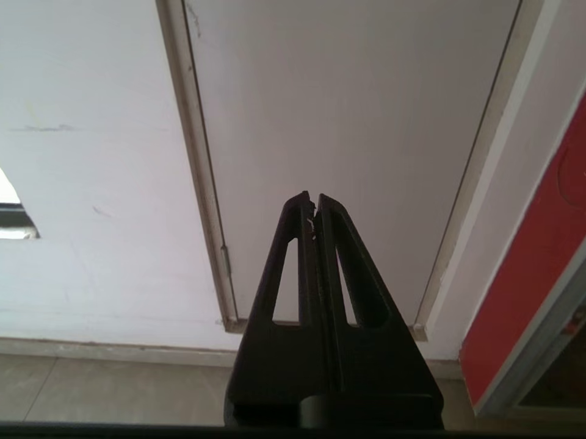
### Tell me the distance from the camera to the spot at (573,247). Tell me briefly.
645 mm or so.

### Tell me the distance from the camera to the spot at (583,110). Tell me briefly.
634 mm or so.

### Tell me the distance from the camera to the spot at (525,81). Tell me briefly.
639 mm or so.

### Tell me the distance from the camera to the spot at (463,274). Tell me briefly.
921 mm or so.

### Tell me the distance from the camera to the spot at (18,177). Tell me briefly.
805 mm or so.

